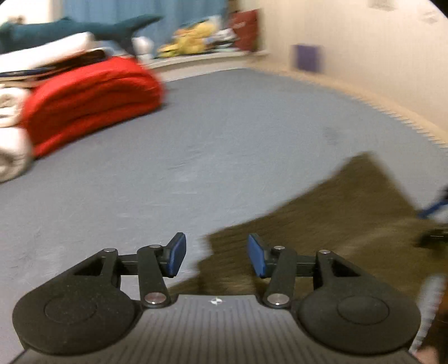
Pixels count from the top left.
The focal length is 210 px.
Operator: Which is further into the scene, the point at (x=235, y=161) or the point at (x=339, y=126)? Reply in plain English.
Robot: That would be the point at (x=339, y=126).
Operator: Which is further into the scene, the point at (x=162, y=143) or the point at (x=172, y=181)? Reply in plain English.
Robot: That would be the point at (x=162, y=143).
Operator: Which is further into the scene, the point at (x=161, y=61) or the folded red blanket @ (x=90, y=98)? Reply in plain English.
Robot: That would be the point at (x=161, y=61).
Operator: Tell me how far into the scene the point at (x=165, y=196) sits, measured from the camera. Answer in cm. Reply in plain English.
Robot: The camera is 37.7cm from the point at (x=165, y=196).
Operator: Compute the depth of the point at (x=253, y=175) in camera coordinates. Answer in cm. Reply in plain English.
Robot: Estimated at 40.8cm.
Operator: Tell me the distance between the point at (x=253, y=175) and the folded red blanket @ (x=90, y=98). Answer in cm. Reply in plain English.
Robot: About 59.5cm, straight-line.
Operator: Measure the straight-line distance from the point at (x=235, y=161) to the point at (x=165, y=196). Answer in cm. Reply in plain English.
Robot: Approximately 16.9cm.
